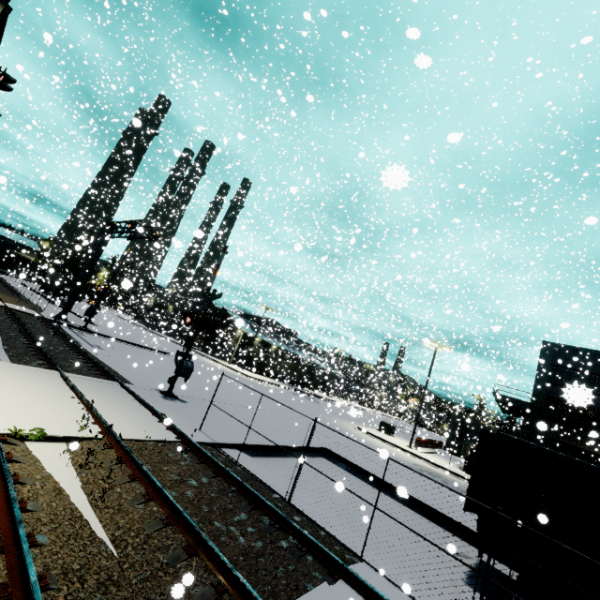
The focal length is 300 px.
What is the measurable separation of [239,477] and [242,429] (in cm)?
467

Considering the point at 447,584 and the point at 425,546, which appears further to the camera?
the point at 425,546

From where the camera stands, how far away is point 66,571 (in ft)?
11.5

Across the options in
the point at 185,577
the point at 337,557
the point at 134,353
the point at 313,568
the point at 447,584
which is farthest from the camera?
the point at 134,353

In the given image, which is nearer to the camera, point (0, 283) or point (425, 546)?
point (425, 546)

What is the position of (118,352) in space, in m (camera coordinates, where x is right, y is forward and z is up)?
(-12.76, 21.09, -3.66)

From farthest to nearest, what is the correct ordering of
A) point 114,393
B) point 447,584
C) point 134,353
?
point 134,353 → point 114,393 → point 447,584

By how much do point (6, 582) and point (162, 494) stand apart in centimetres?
256

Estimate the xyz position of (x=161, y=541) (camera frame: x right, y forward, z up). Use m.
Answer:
(-2.09, 4.54, -3.66)

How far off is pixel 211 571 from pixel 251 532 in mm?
1437

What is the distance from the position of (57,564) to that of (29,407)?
5.12m

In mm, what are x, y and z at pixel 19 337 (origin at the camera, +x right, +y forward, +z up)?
(-13286, 14195, -1752)

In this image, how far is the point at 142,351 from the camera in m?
26.0

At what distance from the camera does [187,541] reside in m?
4.68

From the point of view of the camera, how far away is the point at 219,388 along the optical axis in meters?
22.0

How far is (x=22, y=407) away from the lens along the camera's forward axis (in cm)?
700

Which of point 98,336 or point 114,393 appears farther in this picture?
point 98,336

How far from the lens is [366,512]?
32.4 ft

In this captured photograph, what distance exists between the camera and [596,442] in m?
27.2

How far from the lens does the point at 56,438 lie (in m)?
6.36

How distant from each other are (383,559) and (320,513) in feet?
5.72

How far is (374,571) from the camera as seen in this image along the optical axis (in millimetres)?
5992

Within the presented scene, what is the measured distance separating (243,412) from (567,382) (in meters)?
33.1
